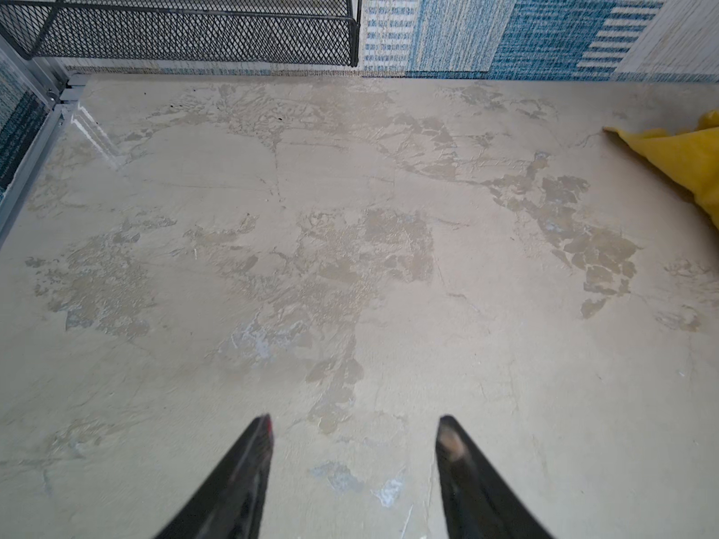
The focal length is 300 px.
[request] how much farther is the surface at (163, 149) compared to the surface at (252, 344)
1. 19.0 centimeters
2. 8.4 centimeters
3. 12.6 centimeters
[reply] 2.
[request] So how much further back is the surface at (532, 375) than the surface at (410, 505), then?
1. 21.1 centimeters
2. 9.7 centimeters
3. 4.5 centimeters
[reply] 3.
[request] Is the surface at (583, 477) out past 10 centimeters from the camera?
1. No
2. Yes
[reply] 2.
